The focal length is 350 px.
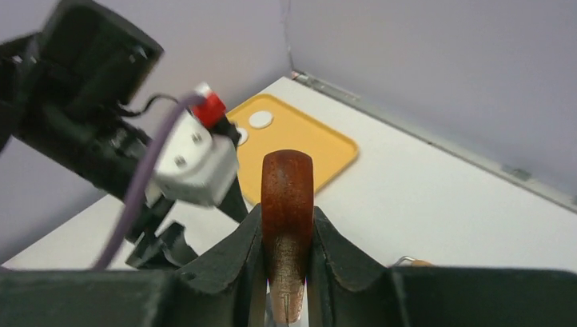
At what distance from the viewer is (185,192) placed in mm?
212

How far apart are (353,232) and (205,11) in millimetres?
503

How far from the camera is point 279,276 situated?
11.6 centimetres

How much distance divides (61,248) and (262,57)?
1.870ft

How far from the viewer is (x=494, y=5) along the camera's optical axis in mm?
455

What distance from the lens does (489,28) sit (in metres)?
0.48

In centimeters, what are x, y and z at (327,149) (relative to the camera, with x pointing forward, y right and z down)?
(66.5, 7.5, -2.6)

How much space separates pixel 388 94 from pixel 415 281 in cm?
71.7

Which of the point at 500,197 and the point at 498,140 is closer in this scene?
the point at 500,197

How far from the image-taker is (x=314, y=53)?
81.3 cm

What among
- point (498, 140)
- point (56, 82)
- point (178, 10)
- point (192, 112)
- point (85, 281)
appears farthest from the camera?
point (178, 10)

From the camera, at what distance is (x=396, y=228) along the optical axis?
1.729 ft

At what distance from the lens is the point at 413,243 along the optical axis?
505 millimetres

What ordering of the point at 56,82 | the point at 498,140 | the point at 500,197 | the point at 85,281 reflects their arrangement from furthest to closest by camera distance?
1. the point at 498,140
2. the point at 500,197
3. the point at 56,82
4. the point at 85,281

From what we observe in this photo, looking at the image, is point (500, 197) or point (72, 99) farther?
point (500, 197)

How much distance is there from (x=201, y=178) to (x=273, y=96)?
2.018 ft

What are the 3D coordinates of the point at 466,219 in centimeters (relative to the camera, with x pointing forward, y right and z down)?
(51.7, 26.9, 8.5)

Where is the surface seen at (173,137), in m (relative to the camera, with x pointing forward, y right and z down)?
(0.216, -0.071, -0.016)

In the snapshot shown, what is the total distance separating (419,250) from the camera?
0.50 m

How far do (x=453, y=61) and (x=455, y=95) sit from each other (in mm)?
63

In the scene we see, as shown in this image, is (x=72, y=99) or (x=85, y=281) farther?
(x=72, y=99)

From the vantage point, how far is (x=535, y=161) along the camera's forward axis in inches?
21.40

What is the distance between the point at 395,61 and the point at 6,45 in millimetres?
571
